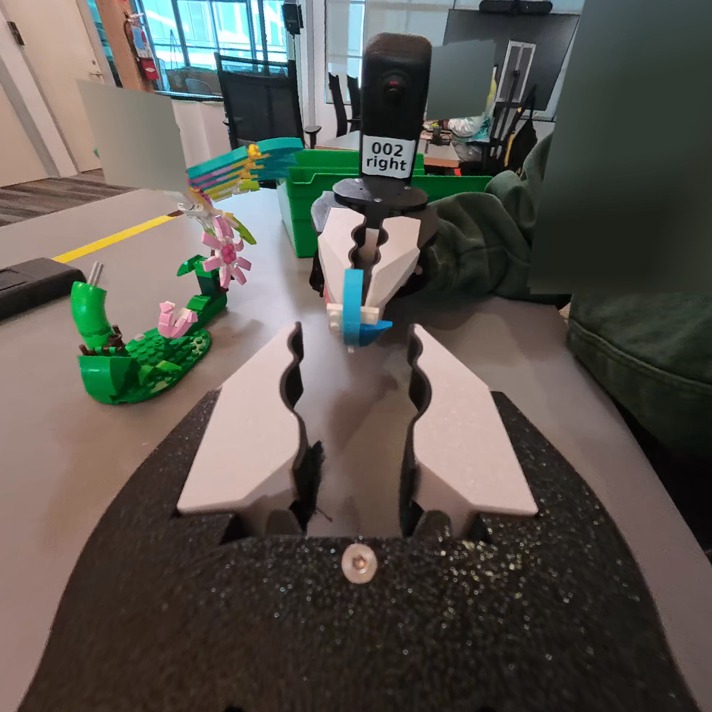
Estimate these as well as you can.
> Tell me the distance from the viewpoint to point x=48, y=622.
4.8 in
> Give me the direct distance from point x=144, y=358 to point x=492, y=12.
232.2 in
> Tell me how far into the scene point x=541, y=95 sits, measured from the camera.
154.0 in
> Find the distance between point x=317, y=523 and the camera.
6.1 in
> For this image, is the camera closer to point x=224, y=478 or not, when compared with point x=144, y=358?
yes
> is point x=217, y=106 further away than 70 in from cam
yes
